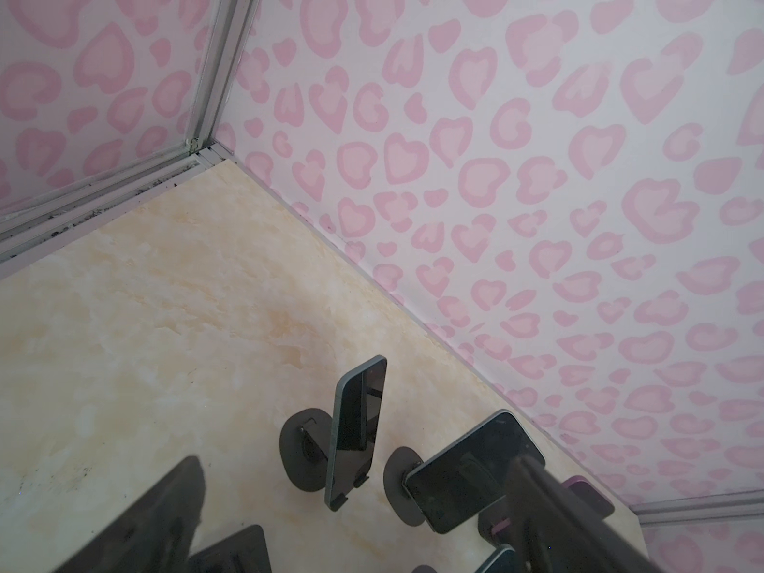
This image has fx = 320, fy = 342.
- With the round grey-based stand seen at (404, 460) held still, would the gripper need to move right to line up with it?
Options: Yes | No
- Yes
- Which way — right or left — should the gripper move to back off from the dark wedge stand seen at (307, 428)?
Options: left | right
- right
